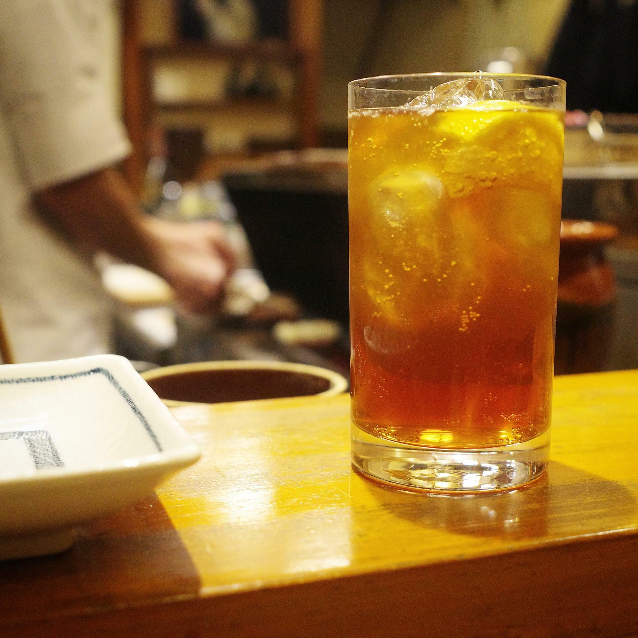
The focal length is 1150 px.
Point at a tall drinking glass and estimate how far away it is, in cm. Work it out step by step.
Location: (453, 277)
Edges: (447, 488), (456, 73)
Span in pixels = √((456 - 447)² + (488 - 73)²) = 415 px
Physical span ≈ 13.4 cm
Distance from the camera = focal length × physical span / span in pixels = 1150 × 13.4 / 415 = 37.1 cm
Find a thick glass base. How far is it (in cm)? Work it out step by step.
Location: (448, 464)
Edges: (352, 460), (545, 466)
Span in pixels = √((545 - 352)² + (466 - 460)²) = 193 px
Physical span ≈ 6.3 cm
Distance from the camera = focal length × physical span / span in pixels = 1150 × 6.3 / 193 = 37.5 cm
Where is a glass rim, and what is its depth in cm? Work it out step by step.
Location: (447, 74)
Edges: (347, 84), (564, 80)
Span in pixels = √((564 - 347)² + (84 - 80)²) = 217 px
Physical span ≈ 6.9 cm
Distance from the camera = focal length × physical span / span in pixels = 1150 × 6.9 / 217 = 36.6 cm
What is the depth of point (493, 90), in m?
0.36
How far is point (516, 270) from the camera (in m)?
0.37
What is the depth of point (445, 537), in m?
0.34
